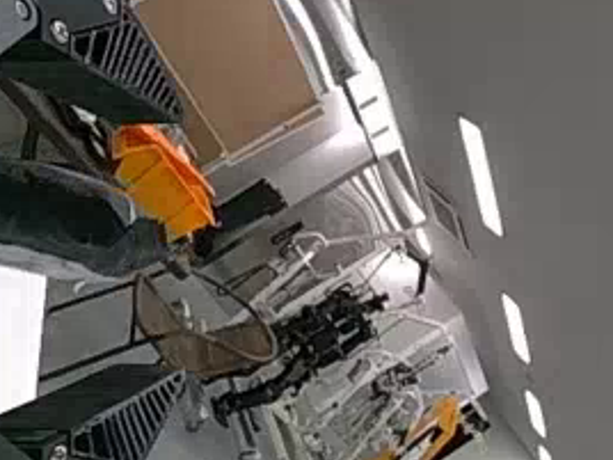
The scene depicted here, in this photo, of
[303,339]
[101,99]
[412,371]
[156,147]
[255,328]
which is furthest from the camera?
[412,371]

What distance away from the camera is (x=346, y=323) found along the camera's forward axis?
3268mm

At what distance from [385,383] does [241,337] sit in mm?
2348

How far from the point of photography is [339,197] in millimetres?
5597

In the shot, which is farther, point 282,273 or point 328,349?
point 282,273

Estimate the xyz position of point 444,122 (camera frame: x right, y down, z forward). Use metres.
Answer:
(1.285, -0.997, 4.513)

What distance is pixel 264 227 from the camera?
5.41 meters

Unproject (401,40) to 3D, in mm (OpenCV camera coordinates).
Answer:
(874, -1740, 4508)

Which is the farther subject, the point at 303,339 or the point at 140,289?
the point at 303,339

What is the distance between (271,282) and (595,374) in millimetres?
3027

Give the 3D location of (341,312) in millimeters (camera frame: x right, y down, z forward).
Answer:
(236, 538, 3225)

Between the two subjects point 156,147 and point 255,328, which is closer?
point 156,147

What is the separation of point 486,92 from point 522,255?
1.65 metres

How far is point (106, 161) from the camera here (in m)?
1.46

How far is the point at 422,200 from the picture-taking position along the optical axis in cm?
611.7

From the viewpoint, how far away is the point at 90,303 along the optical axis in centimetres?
274.5

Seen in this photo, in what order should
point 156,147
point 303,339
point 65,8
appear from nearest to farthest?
point 65,8, point 156,147, point 303,339

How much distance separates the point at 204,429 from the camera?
3.05 m

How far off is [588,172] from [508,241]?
175.7 centimetres

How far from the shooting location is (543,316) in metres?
4.67

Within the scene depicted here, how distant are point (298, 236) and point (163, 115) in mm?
3789

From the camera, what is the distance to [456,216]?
5.46 metres

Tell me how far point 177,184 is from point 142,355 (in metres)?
1.70
